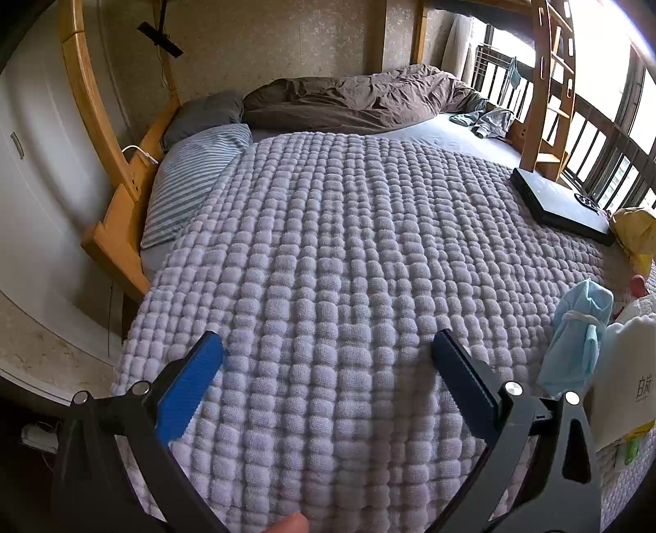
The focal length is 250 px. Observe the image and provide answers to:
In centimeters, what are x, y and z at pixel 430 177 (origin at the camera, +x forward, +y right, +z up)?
(18.4, 8.5, 7.4)

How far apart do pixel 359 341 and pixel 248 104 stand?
4.948 ft

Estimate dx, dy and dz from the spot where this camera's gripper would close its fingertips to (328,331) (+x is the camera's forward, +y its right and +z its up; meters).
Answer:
(-0.017, 0.002, 0.006)

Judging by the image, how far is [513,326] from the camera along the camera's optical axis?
0.110 meters

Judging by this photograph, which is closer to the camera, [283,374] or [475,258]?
[283,374]

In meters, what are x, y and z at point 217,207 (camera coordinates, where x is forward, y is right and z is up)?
(0.164, -0.076, 0.043)

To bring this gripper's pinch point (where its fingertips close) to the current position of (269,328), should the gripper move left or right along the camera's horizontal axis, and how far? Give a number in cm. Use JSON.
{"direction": "left", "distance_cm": 2.6}

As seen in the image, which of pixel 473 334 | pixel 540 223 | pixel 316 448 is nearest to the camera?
pixel 316 448

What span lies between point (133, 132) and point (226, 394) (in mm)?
2179

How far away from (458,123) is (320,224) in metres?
1.648

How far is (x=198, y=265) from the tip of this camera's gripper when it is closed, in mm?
83

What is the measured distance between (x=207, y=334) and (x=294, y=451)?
62 millimetres

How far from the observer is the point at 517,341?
0.105 metres

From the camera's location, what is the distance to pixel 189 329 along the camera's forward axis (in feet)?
0.372

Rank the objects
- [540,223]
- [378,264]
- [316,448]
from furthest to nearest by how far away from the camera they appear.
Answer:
[540,223], [378,264], [316,448]

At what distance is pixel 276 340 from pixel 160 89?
6.659 feet

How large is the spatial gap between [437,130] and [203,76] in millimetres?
1648

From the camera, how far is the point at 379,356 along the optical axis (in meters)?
0.107

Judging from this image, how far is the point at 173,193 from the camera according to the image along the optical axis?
24.87 inches

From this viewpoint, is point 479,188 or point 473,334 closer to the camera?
point 473,334

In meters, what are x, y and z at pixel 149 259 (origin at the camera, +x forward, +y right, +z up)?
(0.573, -0.483, 0.025)

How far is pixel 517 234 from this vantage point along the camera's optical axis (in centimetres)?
14.9

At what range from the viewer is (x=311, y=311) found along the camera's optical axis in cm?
12.0

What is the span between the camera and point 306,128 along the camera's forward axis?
1032mm

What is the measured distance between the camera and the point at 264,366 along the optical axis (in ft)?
0.342

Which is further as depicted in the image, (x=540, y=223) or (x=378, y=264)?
(x=540, y=223)

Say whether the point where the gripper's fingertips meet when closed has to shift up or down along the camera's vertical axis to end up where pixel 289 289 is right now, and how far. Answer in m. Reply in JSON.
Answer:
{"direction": "up", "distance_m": 0.024}
